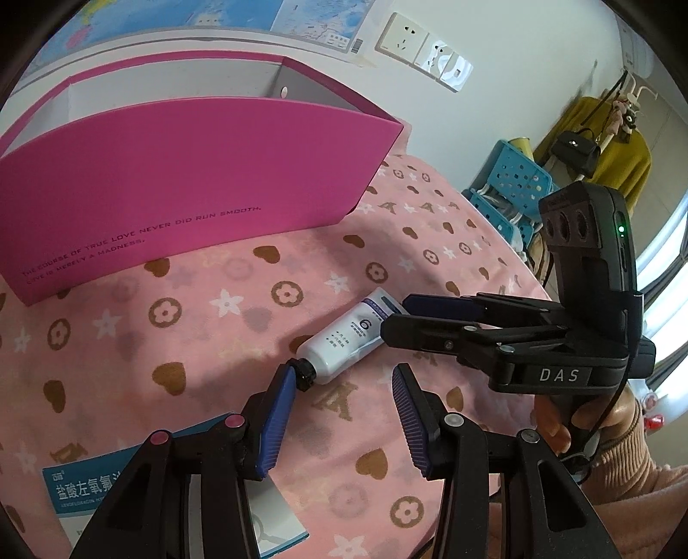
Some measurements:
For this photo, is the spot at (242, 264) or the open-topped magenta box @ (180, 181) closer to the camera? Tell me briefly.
The open-topped magenta box @ (180, 181) is nearer.

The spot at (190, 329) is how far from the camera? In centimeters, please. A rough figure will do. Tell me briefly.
13 cm.

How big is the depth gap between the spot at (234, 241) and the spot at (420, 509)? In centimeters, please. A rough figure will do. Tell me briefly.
It's 6 cm farther away.

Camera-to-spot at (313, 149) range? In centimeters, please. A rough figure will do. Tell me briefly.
Around 14 cm.

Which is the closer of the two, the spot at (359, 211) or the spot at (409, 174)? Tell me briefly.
Pretty sure it's the spot at (359, 211).

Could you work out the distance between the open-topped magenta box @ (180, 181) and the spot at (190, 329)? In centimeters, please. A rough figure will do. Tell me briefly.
Around 8 cm, point to point.

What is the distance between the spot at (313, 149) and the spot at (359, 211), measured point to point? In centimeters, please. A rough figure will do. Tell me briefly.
Best guess: 12 cm.

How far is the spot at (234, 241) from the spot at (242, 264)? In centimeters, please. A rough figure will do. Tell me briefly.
Straight line: 2 cm.

